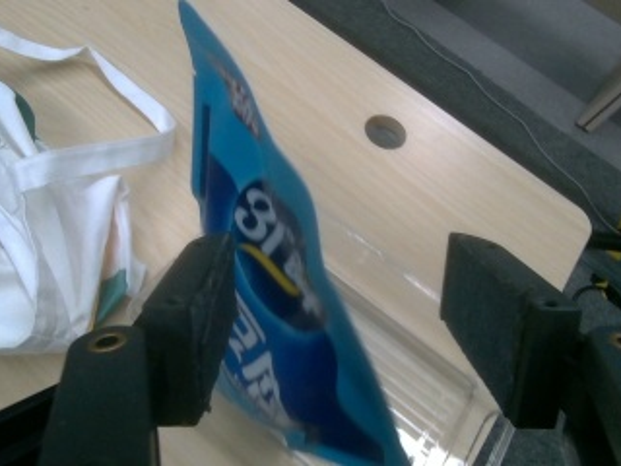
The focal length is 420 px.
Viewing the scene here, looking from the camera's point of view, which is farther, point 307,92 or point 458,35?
point 458,35

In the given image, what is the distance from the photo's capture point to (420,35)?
1527 millimetres

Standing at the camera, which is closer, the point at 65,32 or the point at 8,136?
the point at 8,136

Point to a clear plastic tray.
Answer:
(433,389)

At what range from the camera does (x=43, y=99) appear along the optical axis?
0.420 metres

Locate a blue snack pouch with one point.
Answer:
(278, 292)

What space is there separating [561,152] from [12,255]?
1.555 metres

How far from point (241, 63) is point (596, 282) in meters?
1.268

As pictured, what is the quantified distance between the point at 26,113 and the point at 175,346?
0.369m

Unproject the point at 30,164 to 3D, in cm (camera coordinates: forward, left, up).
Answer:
(29.7, 20.2, 5.0)

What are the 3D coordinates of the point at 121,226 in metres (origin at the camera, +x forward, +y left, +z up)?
(0.343, 0.156, 0.006)

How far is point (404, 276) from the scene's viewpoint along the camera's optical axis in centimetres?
41.0

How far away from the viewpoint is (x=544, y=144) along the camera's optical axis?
4.647 feet

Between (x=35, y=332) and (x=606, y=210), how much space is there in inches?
61.34

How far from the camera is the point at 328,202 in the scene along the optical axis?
0.431 m

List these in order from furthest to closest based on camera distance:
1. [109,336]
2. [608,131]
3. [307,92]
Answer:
[608,131] → [307,92] → [109,336]

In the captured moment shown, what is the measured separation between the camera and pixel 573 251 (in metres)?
0.462

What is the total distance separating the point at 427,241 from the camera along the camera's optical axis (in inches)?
17.00

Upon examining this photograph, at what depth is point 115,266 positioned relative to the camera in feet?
1.097
